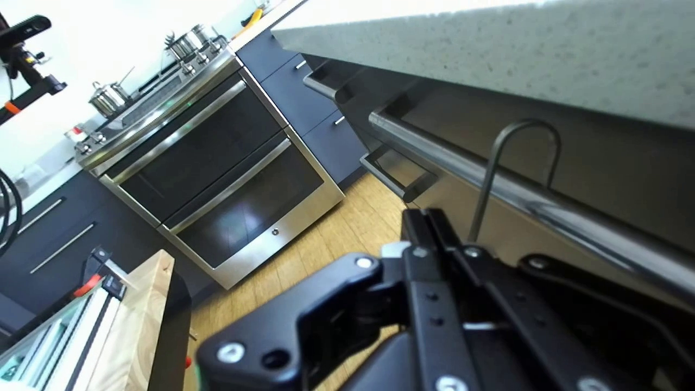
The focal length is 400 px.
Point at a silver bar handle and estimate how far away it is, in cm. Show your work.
Location: (93, 224)
Opposite edges: (30, 273), (95, 223)
Apparent size = √((95 - 30)² + (273 - 223)²) = 82 px
Real size ≈ 33.1 cm
Distance = focal length × real size / apparent size = 400 × 33.1 / 82 = 161.5 cm
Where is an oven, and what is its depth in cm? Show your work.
Location: (223, 180)
Opposite edges: (168, 118), (275, 252)
Apparent size = √((275 - 168)² + (252 - 118)²) = 171 px
Real size ≈ 74.0 cm
Distance = focal length × real size / apparent size = 400 × 74.0 / 171 = 173.1 cm
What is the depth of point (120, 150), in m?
1.549
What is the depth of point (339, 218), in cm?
181.6
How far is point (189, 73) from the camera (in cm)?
165.2
